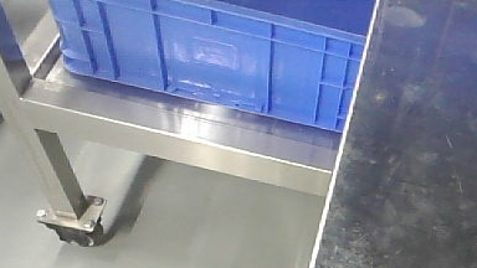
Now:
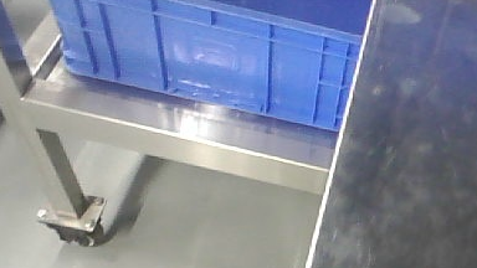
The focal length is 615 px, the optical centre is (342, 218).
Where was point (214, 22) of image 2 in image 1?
[214, 22]
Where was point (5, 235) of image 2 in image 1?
[5, 234]
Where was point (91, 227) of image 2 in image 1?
[91, 227]
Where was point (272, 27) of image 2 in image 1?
[273, 27]
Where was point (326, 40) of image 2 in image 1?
[327, 40]
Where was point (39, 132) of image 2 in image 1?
[37, 132]
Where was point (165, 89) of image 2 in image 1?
[165, 89]
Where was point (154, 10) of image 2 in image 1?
[154, 9]
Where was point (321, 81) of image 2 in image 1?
[322, 81]
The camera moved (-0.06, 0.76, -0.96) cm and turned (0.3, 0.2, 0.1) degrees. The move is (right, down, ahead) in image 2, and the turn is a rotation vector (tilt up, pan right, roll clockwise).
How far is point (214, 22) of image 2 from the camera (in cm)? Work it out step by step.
In image 1: (214, 22)
Lens distortion: small
With the camera's turn undone = (214, 22) rotated by (-0.3, -0.2, -0.1) degrees = (212, 26)
Parallax in y = 26 - 22 = 4 px, too small to triangulate
Depth ≈ 72.9 cm
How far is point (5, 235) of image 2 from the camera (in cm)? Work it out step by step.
In image 1: (5, 234)
Lens distortion: small
With the camera's turn undone = (5, 234) rotated by (-0.3, -0.2, -0.1) degrees = (2, 238)
Parallax in x = 2 - 5 = -3 px, too small to triangulate
Depth ≈ 121.1 cm
